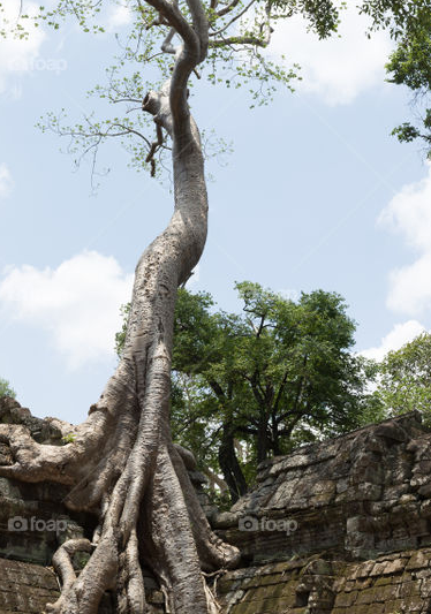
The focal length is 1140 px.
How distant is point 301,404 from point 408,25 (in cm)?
1377

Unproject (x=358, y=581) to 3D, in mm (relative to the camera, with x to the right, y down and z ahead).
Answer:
(1926, 3666, 15666)

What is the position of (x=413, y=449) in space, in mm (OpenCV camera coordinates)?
(2891, 2077, 16937)

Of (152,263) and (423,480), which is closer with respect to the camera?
(423,480)

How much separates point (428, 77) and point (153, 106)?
19.3 ft

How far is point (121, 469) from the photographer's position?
61.6 ft

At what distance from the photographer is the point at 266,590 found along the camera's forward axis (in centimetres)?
1721

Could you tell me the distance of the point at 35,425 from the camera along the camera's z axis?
765 inches

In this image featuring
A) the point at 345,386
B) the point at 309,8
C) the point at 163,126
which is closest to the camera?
the point at 309,8

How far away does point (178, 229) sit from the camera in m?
21.7

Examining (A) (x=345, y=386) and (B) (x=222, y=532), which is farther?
(A) (x=345, y=386)

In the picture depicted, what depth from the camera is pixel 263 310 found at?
28927mm

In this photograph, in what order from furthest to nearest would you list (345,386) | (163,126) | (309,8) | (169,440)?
(345,386), (163,126), (169,440), (309,8)

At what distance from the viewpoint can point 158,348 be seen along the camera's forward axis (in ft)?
65.2

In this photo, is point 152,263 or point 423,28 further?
point 152,263

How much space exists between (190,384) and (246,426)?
1.83 m

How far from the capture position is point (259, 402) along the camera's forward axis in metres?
29.0

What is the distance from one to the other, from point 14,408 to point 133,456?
98.3 inches

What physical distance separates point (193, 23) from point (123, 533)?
34.7 ft

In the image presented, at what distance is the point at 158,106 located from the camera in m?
24.0

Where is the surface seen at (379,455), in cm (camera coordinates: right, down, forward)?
(242, 217, 1704)

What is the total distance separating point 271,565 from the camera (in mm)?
17905

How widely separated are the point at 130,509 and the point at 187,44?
944 centimetres
